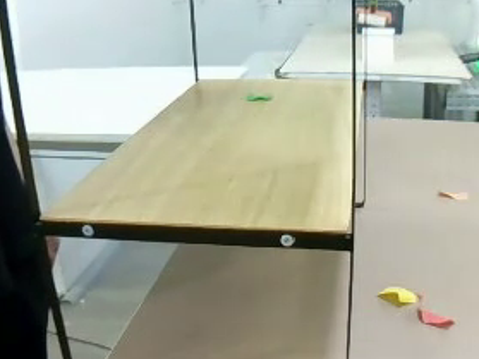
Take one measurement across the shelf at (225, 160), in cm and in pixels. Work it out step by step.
Real span ~ 19.2 cm
Opposite edges: (108, 155), (353, 166)
Span in pixels = sqrt((353 - 108)**2 + (166 - 155)**2) = 245 px
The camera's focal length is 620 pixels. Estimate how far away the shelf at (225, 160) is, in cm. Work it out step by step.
Distance = focal length * real span / span in pixels = 620 * 19.2 / 245 = 48.6 cm
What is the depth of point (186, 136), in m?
0.521
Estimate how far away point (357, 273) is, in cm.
61.7
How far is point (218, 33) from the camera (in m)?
3.507
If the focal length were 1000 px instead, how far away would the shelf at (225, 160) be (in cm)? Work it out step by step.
Distance = focal length * real span / span in pixels = 1000 * 19.2 / 245 = 78.4 cm
